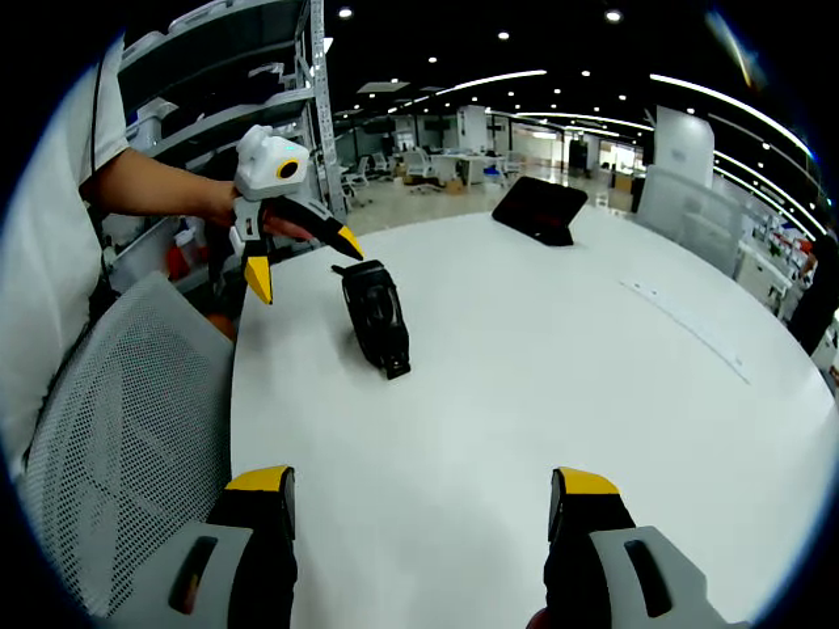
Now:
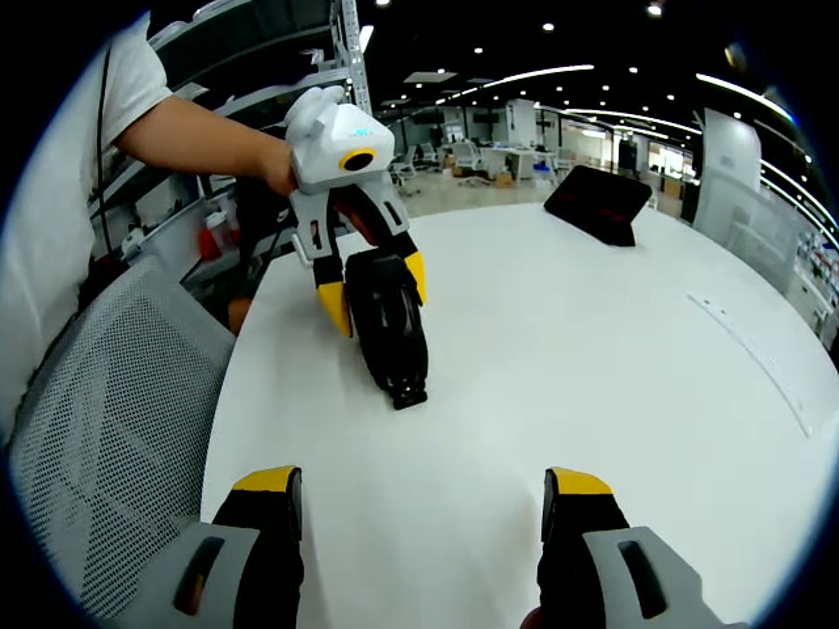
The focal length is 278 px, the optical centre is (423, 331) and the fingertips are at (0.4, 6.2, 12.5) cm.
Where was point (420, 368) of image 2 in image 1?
[404, 349]
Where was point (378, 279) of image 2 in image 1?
[372, 284]
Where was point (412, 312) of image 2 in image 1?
[396, 307]
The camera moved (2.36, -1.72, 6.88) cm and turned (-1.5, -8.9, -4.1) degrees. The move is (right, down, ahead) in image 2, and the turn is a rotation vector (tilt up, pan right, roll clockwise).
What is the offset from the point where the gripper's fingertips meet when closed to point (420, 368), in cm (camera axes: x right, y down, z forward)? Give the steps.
Same point in image 1: (404, 349)
Lens distortion: small
Without the rotation = (404, 349) rotated by (1.5, 8.9, 4.1) degrees = (446, 342)
Parallax in x = 446 - 420 = 26 px
Pixels from centre = 446 - 423 = 23 px
Depth = (focal length * move right - pixels from centre * move ahead) / parallax = (278 * 2.36 - 23 * 6.88) / 26 = (656.08 - 158.24) / 26 = 497.84 / 26 = 19.1 cm
Right of the camera = (x - centre x) * depth / focal length = (420 - 423) * 19.1 / 278 = -0.2 cm
Down from the camera = (y - centre y) * depth / focal length = (368 - 331) * 19.1 / 278 = 2.5 cm
From the fingertips = (right, down, depth) - fingertips = (-0.2, 2.5, 19.1) - (0.4, 6.2, 12.5) = (-0.6, -3.7, 6.6) cm
Between the fingers? no
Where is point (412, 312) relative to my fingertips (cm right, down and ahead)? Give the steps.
Same point in image 1: (396, 307)
Lens distortion: small
Without the rotation = (396, 307) rotated by (1.5, 8.9, 4.1) degrees = (441, 299)
Parallax in x = 441 - 412 = 29 px
Pixels from centre = 441 - 423 = 18 px
Depth = (focal length * move right - pixels from centre * move ahead) / parallax = (278 * 2.36 - 18 * 6.88) / 29 = (656.08 - 123.84) / 29 = 532.24 / 29 = 18.4 cm
Right of the camera = (x - centre x) * depth / focal length = (412 - 423) * 18.4 / 278 = -0.7 cm
Down from the camera = (y - centre y) * depth / focal length = (312 - 331) * 18.4 / 278 = -1.3 cm
From the fingertips = (right, down, depth) - fingertips = (-0.7, -1.3, 18.4) - (0.4, 6.2, 12.5) = (-1.1, -7.5, 5.9) cm
Between the fingers? no
